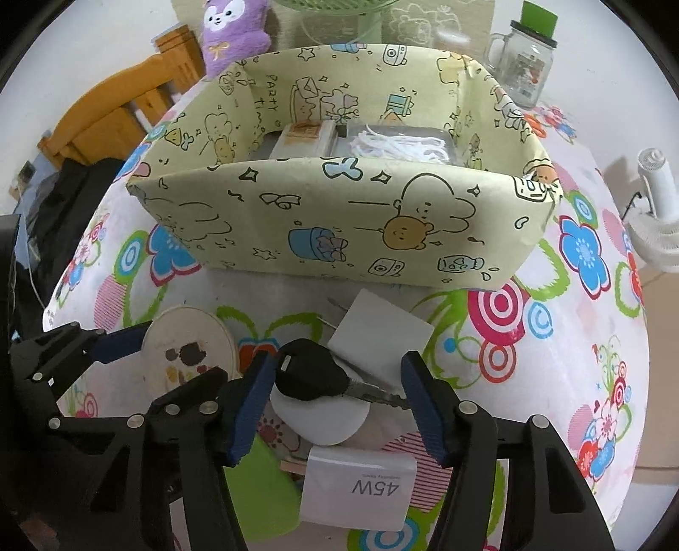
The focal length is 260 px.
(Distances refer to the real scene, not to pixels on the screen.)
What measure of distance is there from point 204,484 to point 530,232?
13.7cm

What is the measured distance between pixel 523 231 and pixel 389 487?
0.132 metres

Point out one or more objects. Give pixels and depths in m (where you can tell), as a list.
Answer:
- glass jar (524, 70)
- white round lid (318, 417): 0.125 m
- black-headed key (314, 374): 0.125 m
- yellow cartoon-print box (339, 224): 0.102 m
- small carton (304, 138): 0.180 m

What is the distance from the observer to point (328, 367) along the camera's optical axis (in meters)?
0.126

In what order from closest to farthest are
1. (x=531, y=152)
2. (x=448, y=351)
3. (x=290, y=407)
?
(x=531, y=152), (x=290, y=407), (x=448, y=351)

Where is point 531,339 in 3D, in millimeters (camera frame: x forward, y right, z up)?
(143, 135, -34)

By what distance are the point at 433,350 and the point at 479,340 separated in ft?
0.107

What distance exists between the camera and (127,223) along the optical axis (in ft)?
0.703

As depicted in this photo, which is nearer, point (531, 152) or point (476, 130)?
point (531, 152)

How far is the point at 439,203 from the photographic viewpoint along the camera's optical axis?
0.081 m

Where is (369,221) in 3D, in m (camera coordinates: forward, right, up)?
(0.097, 0.012, 0.026)

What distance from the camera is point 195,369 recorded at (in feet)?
0.474

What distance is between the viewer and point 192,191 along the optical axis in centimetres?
9.1

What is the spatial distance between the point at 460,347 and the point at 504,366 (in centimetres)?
3.6

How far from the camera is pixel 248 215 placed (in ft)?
0.338

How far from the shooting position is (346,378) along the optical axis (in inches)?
4.90

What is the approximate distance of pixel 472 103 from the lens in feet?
0.433

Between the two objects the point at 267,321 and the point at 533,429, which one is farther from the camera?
the point at 267,321
